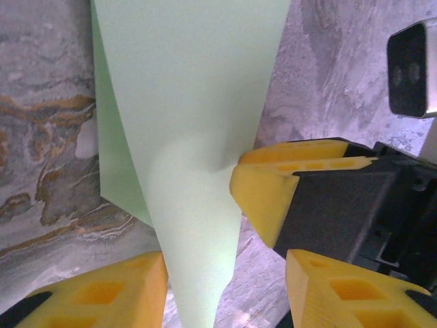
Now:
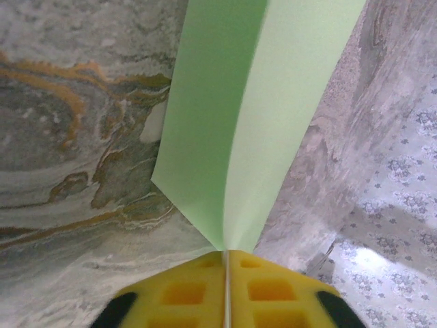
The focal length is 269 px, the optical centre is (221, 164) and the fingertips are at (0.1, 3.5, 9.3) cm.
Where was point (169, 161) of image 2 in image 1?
[112, 173]
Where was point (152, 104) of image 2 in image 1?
[79, 123]
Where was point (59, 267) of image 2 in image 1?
[23, 284]
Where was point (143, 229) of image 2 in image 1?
[106, 239]
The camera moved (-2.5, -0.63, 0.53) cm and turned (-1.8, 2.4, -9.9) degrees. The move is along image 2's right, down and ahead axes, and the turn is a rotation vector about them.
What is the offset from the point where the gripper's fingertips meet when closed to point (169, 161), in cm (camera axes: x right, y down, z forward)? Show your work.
Match in image 1: (112, 173)
Lens distortion: small
Without the rotation = (112, 173) rotated by (1.8, -2.4, 9.9) degrees = (99, 144)
Parallax in x = 99 - 169 = -70 px
Pixels from centre = 99 - 221 = -122 px
Depth = (focal length × move right - pixels from centre × move ahead) / parallax = (269 × (-2.5) - (-122) × 0.53) / (-70) = (-672.5 - (-64.66)) / (-70) = -607.84 / (-70) = 8.7 cm
Right of the camera = (x - centre x) × depth / focal length = (169 - 221) × 8.7 / 269 = -1.7 cm
Down from the camera = (y - centre y) × depth / focal length = (161 - 164) × 8.7 / 269 = -0.1 cm
From the fingertips = (right, down, depth) - fingertips = (-1.7, -0.1, 8.7) - (0.1, 3.5, 9.3) = (-1.8, -3.6, -0.6) cm
Would the fingertips close on that exact spot? no
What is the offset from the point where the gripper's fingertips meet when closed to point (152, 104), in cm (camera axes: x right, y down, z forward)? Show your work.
Match in image 1: (79, 123)
Lens distortion: small
Without the rotation = (79, 123) rotated by (1.8, -2.4, 9.9) degrees = (74, 88)
Parallax in x = 74 - 152 = -78 px
Pixels from centre = 74 - 221 = -147 px
Depth = (focal length × move right - pixels from centre × move ahead) / parallax = (269 × (-2.5) - (-147) × 0.53) / (-78) = (-672.5 - (-77.91)) / (-78) = -594.59 / (-78) = 7.6 cm
Right of the camera = (x - centre x) × depth / focal length = (152 - 221) × 7.6 / 269 = -1.9 cm
Down from the camera = (y - centre y) × depth / focal length = (104 - 164) × 7.6 / 269 = -1.7 cm
From the fingertips = (right, down, depth) - fingertips = (-1.9, -1.7, 7.6) - (0.1, 3.5, 9.3) = (-2.0, -5.2, -1.7) cm
Would the fingertips close on that exact spot? no
